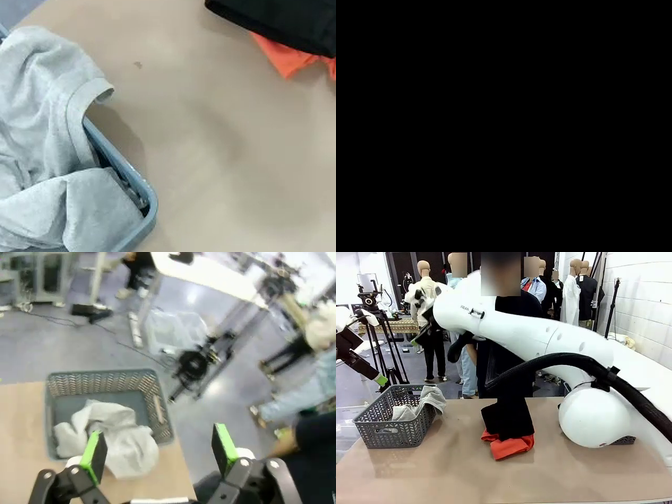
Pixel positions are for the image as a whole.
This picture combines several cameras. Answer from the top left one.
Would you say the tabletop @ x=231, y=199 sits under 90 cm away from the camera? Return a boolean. True
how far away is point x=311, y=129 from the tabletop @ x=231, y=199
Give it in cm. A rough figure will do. 14
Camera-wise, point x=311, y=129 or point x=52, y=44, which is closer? point x=52, y=44
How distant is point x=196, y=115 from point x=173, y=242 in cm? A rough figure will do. 16
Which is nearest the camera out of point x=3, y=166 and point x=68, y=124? point x=68, y=124
